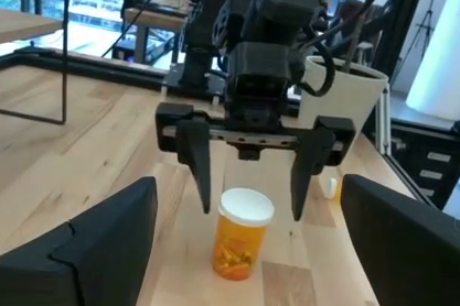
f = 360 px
Distance from the jaw tips to the white cap at (246, 204) along the approach axis? (Unit: m)
0.160 metres along the approach axis.

